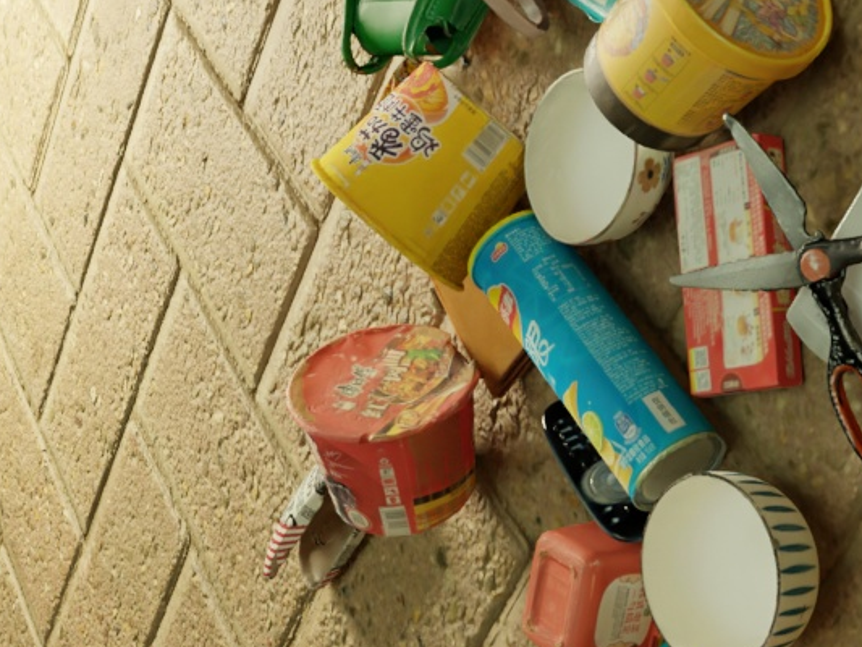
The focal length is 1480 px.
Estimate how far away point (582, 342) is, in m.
0.928
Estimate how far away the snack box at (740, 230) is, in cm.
90.7
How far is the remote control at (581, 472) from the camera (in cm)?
98.1
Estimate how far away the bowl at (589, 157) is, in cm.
96.7
